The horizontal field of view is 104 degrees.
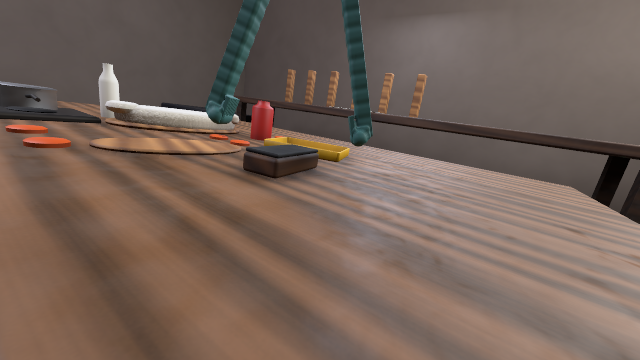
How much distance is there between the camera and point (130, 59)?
2.31 m

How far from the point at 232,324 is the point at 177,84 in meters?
3.18

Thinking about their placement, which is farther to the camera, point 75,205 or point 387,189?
point 387,189

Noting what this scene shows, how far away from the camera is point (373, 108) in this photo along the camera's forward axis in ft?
8.04

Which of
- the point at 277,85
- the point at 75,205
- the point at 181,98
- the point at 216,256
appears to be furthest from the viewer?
the point at 277,85

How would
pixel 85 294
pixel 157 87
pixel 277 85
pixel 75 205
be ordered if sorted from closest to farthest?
1. pixel 85 294
2. pixel 75 205
3. pixel 157 87
4. pixel 277 85

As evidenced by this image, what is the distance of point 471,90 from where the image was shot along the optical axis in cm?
199.6

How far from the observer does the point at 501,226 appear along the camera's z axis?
28.5 centimetres

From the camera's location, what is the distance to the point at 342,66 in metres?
2.57

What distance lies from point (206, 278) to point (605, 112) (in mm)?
2449

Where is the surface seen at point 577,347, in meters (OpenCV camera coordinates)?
(0.125, 0.082, 0.123)

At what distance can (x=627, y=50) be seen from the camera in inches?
60.42

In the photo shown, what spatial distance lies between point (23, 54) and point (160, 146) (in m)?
2.48

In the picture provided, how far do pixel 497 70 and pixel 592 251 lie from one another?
2145mm

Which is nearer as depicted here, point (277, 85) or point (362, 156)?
point (362, 156)

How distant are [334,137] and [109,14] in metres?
2.22

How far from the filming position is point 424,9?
210.5cm

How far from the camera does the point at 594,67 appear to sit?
1618 millimetres

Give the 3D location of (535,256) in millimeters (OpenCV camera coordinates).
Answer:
(187, 66, 219)

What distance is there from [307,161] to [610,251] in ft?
1.20

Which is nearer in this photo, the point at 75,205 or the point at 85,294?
the point at 85,294

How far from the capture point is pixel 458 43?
2.00 m

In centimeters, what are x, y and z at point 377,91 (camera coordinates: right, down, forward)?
(54.8, -84.4, 240.9)
